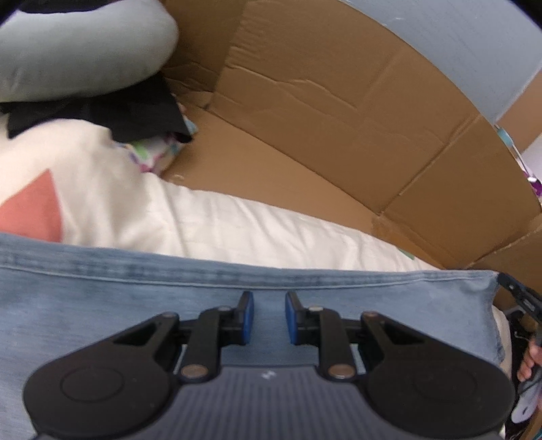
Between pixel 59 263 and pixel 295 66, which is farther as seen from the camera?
pixel 295 66

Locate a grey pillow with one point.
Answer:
[68,44]

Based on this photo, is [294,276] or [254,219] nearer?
[294,276]

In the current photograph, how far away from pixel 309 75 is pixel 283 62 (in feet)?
0.11

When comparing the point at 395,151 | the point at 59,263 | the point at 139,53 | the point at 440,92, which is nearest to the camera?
the point at 59,263

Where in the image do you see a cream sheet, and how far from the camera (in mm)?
(254, 230), 205 mm

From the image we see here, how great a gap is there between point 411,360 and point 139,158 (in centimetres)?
22.4

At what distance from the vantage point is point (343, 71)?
21.3 cm

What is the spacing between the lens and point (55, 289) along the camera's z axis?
0.322ft

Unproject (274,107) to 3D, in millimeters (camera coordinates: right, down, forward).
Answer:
(9, -164, 273)

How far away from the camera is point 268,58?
0.23 metres

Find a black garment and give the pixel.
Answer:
(128, 112)

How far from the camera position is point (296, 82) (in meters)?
0.24

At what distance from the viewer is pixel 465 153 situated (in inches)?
8.68

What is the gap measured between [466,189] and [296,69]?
10.58 inches

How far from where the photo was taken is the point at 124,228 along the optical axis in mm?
146

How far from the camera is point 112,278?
4.81 inches

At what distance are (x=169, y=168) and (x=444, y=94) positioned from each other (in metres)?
0.31

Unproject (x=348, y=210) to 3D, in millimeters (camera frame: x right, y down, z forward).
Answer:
(103, -40, 304)

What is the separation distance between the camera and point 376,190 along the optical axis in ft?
1.01
